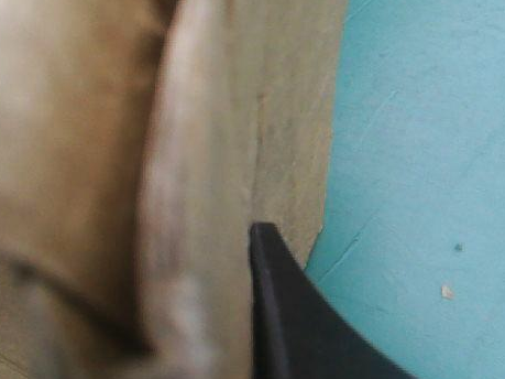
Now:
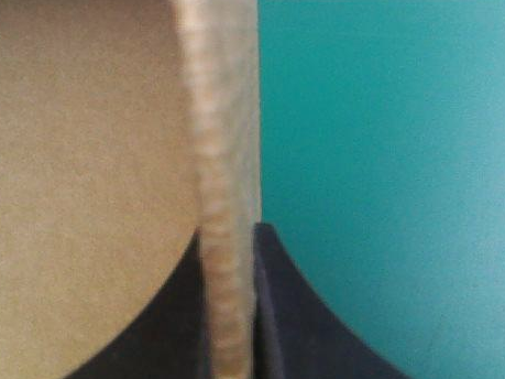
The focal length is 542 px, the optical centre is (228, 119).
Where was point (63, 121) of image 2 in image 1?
out of view
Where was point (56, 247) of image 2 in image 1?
out of view
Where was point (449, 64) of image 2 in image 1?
out of view
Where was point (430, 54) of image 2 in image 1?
out of view
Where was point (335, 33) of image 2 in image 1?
out of view
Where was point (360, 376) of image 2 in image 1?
on the gripper
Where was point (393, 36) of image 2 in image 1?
out of view
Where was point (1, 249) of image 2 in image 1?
out of view
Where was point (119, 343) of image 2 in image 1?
on the gripper
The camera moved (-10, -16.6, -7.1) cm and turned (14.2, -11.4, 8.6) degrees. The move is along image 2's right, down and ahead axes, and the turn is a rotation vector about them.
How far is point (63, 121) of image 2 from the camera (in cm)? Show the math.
In image 1: out of view, so can't triangulate
Estimated depth: about 19.4 cm
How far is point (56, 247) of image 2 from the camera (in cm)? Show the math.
In image 1: out of view, so can't triangulate
Estimated depth: about 19.5 cm
